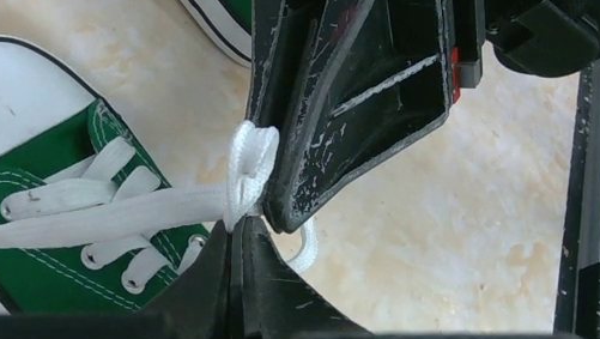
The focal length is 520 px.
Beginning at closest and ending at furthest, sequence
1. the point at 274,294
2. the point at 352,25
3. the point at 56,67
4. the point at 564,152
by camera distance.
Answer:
1. the point at 274,294
2. the point at 352,25
3. the point at 56,67
4. the point at 564,152

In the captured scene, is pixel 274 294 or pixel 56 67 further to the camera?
pixel 56 67

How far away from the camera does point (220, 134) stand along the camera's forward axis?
292 mm

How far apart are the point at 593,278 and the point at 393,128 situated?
1.095 feet

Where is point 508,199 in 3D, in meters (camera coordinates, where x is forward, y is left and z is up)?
(0.418, -0.159, -0.023)

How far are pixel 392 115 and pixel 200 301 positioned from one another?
0.393 feet

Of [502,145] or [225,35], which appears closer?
[225,35]

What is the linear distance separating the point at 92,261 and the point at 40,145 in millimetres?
49

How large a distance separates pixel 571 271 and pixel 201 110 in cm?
32.6

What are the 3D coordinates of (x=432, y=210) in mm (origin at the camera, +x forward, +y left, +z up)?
(365, -89, -28)

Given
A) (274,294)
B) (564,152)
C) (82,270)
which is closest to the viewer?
(274,294)

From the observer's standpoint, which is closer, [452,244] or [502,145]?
[452,244]

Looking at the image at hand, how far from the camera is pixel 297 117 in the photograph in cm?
14.9

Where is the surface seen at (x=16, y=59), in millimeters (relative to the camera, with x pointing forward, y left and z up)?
(200, 117, 46)

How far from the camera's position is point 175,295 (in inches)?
3.52

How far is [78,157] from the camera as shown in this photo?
193 mm

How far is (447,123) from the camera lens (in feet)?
1.368

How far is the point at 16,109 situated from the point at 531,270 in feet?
1.181

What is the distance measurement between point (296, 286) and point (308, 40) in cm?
9.0

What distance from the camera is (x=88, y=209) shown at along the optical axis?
168mm

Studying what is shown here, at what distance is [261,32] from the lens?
0.541 feet

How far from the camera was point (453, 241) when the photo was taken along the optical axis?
1.190ft

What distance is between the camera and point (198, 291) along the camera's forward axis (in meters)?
0.090
